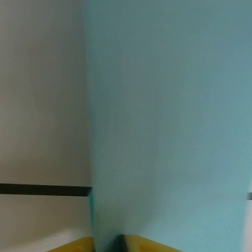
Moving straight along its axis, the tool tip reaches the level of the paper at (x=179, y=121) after 3.2 cm.
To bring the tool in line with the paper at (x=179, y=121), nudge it right.
